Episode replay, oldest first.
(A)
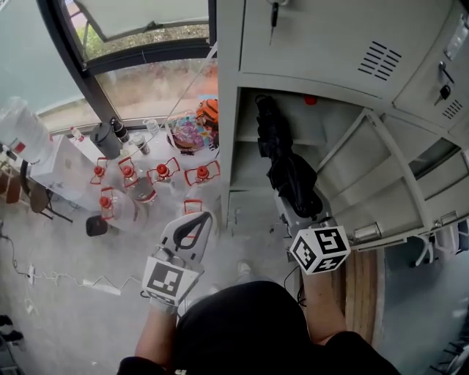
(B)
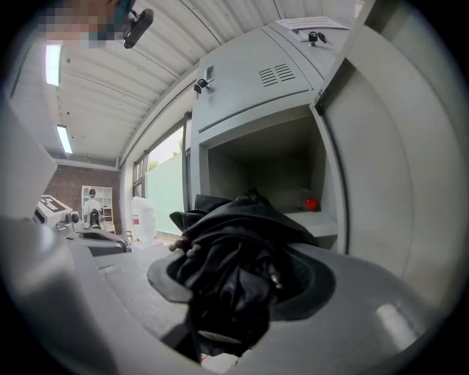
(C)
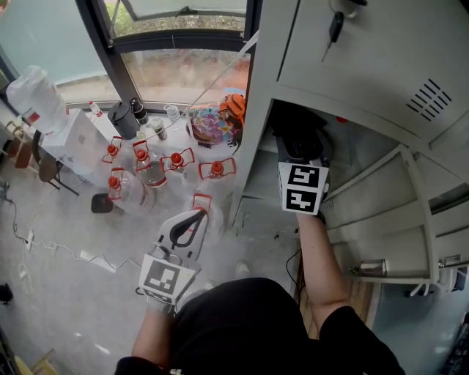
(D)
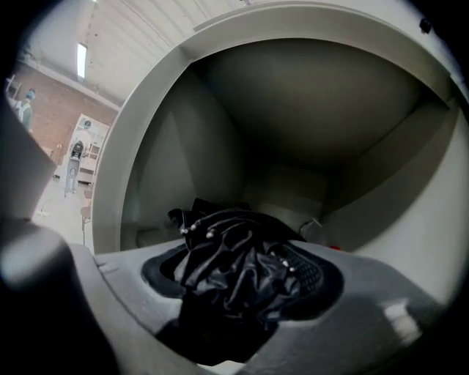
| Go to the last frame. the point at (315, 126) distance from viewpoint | 14 cm |
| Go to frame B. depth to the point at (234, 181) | 43 cm |
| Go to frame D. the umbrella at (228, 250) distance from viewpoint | 8 cm |
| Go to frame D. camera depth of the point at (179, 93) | 11 cm |
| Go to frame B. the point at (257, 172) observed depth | 58 cm |
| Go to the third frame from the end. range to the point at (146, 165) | 227 cm |
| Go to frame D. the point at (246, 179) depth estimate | 40 cm |
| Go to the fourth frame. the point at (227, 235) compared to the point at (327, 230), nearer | the point at (227, 235) |
